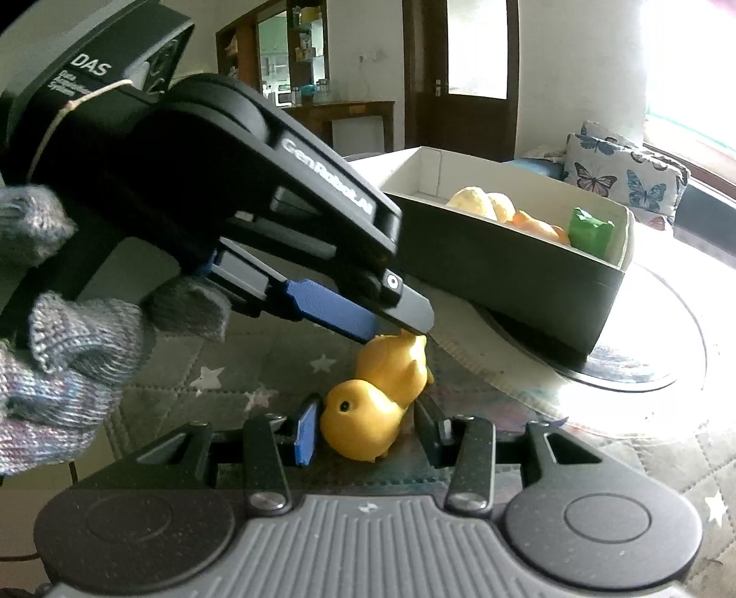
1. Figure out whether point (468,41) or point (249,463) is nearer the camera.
point (249,463)
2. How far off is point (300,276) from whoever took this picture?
~29.4 cm
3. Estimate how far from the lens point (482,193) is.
~25.9 cm
